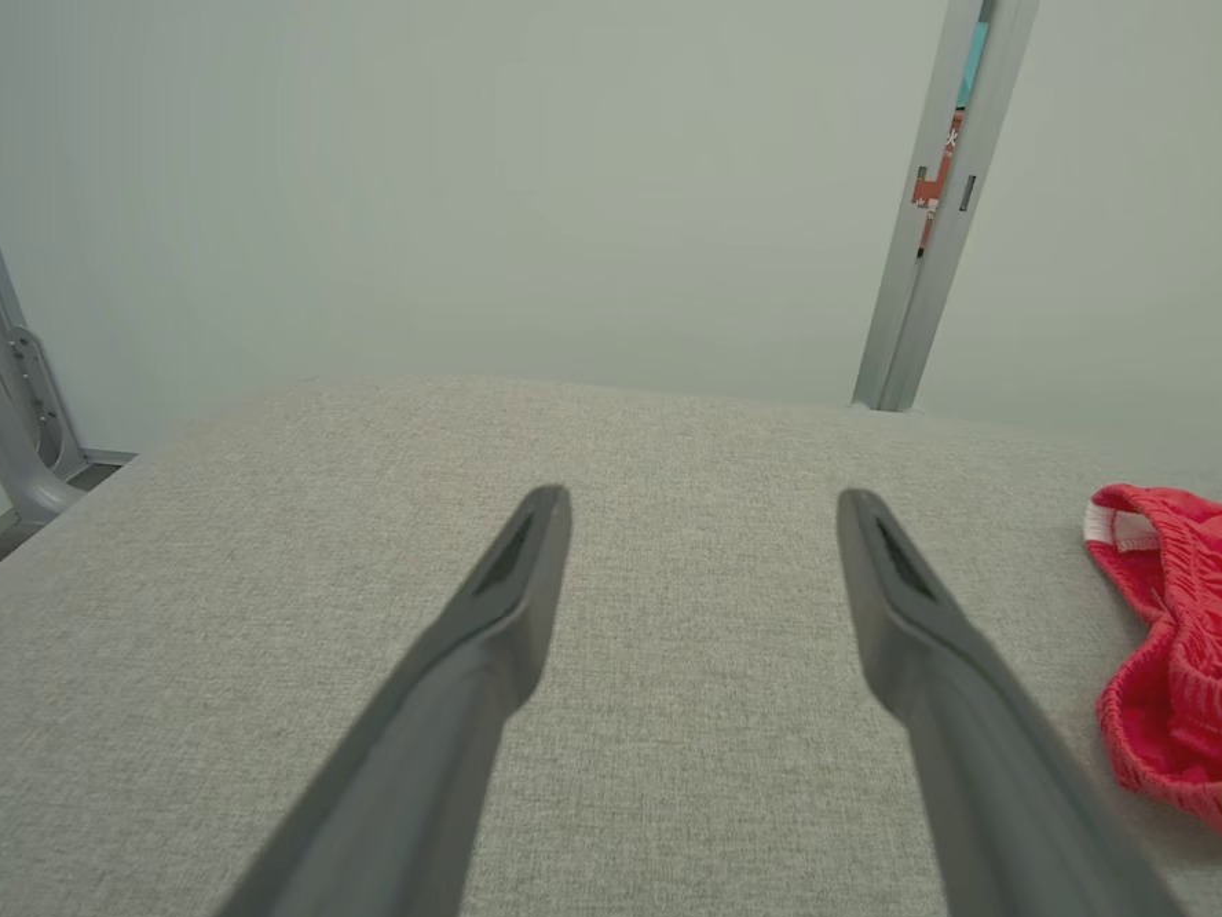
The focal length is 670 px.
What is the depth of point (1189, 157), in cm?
65.5
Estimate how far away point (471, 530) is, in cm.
30.8
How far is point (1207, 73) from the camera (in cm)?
61.7
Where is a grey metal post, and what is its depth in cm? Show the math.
Location: (918, 304)
Endpoints: (910, 192), (977, 210)
Size in the image = sqrt((977 - 910)^2 + (210 - 192)^2) = 69 px
Actual size ≈ 7.2 cm
Distance = focal length * actual size / size in the image = 670 * 7.2 / 69 = 69.9 cm
